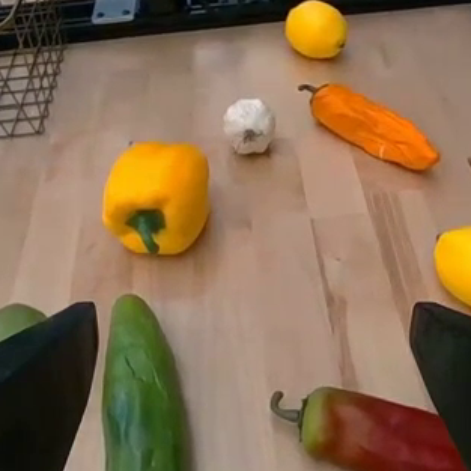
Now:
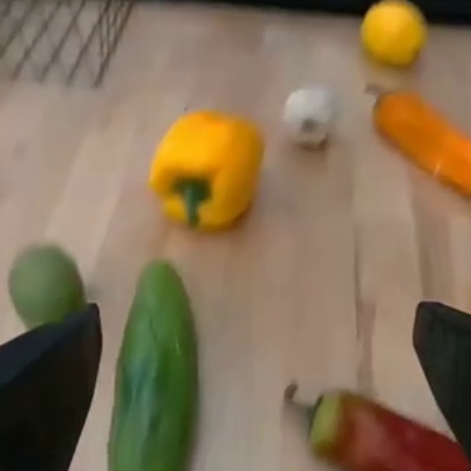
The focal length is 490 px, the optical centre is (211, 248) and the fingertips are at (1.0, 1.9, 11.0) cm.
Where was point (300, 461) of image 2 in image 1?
[296, 466]
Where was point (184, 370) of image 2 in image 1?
[167, 403]
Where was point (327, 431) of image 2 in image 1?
[316, 431]
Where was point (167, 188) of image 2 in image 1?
[122, 224]
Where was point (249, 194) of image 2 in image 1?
[202, 214]
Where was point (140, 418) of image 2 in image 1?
[133, 455]
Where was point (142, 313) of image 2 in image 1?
[117, 353]
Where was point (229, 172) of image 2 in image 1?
[179, 197]
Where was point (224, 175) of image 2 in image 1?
[175, 201]
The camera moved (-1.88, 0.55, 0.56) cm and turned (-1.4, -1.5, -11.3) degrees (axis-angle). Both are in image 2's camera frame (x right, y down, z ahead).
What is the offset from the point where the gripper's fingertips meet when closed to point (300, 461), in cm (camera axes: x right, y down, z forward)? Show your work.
Same point in image 1: (296, 466)
Lens distortion: small
With the camera's turn undone = (296, 466) rotated by (1.4, 1.5, 11.3) degrees = (265, 466)
Shift in x = 265 − 300 = -35 px
Pixels from centre = 265 − 211 = 54 px
Depth = (focal length × move right − pixels from centre × move ahead) ÷ shift = (490 × (-1.88) − 54 × 0.56) ÷ (-35) = (-921.2 − 30.24) ÷ (-35) = -951.44 ÷ (-35) = 27.2 cm
Right of the camera = (x − centre x) × depth ÷ focal length = (300 − 211) × 27.2 ÷ 490 = 4.9 cm
Down from the camera = (y − centre y) × depth ÷ focal length = (461 − 248) × 27.2 ÷ 490 = 11.8 cm
Offset = (right, down, depth) − fingertips = (4.9, 11.8, 27.2) − (1.0, 1.9, 11.0) = (3.9, 9.9, 16.2) cm
Is that point where the fingertips would close? no
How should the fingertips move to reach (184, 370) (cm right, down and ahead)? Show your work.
Same point in image 1: (167, 403)
Lens distortion: small
With the camera's turn undone = (167, 403) rotated by (1.4, 1.5, 11.3) degrees = (152, 379)
Shift in x = 152 − 184 = -32 px
Pixels from centre = 152 − 211 = -59 px
Depth = (focal length × move right − pixels from centre × move ahead) ÷ shift = (490 × (-1.88) − (-59) × 0.56) ÷ (-32) = (-921.2 − (-33.04)) ÷ (-32) = -888.16 ÷ (-32) = 27.8 cm
Right of the camera = (x − centre x) × depth ÷ focal length = (184 − 211) × 27.8 ÷ 490 = -1.5 cm
Down from the camera = (y − centre y) × depth ÷ focal length = (370 − 248) × 27.8 ÷ 490 = 6.9 cm
Offset = (right, down, depth) − fingertips = (-1.5, 6.9, 27.8) − (1.0, 1.9, 11.0) = (-2.5, 5.0, 16.8) cm
Is that point where the fingertips would close? no
